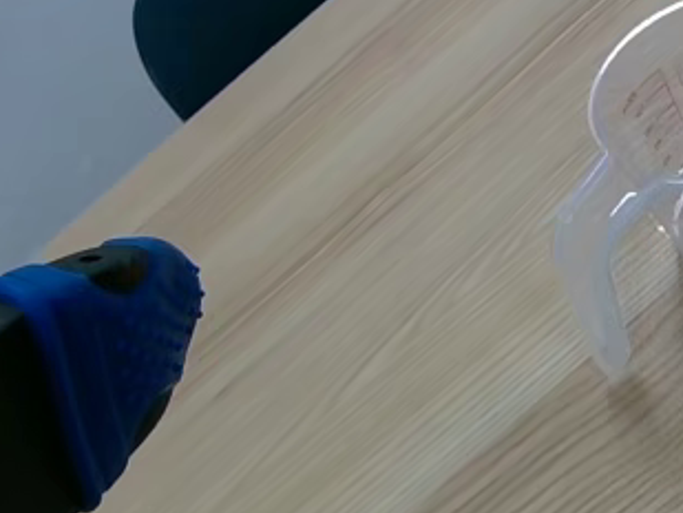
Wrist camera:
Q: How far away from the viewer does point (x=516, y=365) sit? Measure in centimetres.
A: Around 37.8cm.
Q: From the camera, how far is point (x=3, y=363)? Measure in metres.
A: Around 0.087m.
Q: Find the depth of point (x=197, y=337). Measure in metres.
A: Around 0.515m.
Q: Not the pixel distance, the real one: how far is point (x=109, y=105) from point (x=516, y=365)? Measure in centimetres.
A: Around 72.5cm.
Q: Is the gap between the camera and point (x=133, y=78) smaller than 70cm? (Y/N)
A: N.
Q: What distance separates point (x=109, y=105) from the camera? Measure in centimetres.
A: Around 98.9cm.
